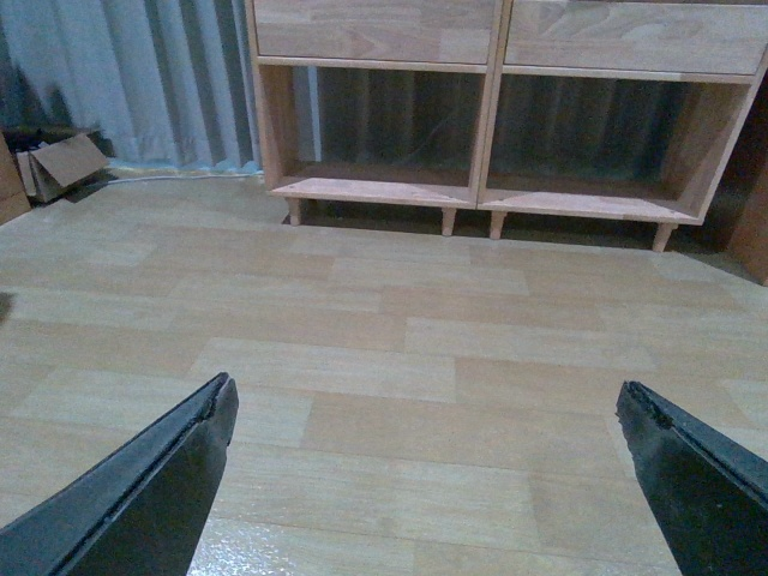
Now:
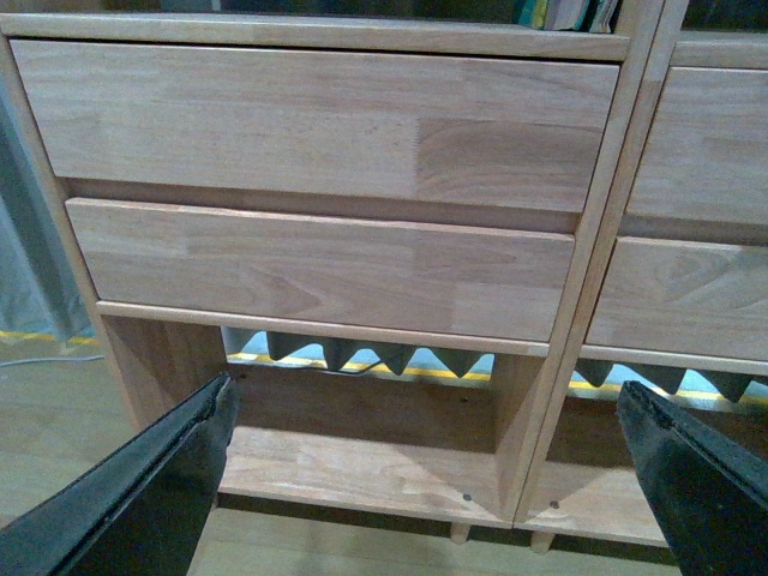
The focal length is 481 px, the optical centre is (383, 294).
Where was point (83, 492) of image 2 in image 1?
on the gripper
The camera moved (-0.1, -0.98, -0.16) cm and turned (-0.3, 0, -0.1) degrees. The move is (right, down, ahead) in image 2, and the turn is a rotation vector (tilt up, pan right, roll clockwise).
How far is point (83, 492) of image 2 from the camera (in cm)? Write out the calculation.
In image 1: it moves with the camera, so can't triangulate
Depth by eye ≈ 6.6 cm
